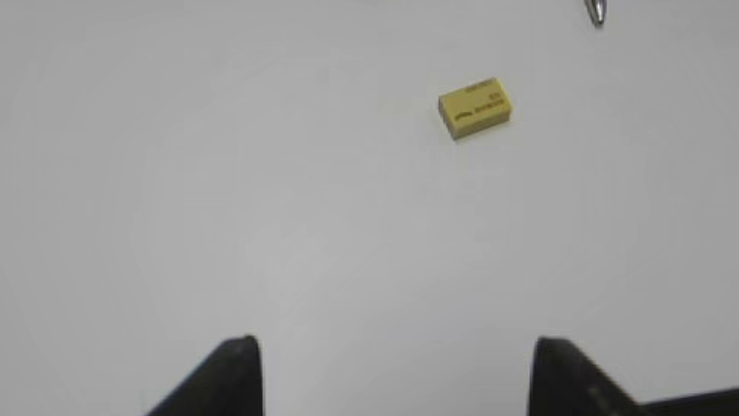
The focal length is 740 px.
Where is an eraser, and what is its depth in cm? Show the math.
Location: (477, 110)
Edges: (443, 119), (509, 97)
Apparent span = √((509 - 443)² + (119 - 97)²) = 70 px
Real span ≈ 3.5 cm
Depth = focal length · real span / apparent span = 740 · 3.5 / 70 = 37.0 cm
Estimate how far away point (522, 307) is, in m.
0.338
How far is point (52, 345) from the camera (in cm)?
32.9
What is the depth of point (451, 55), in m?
0.398
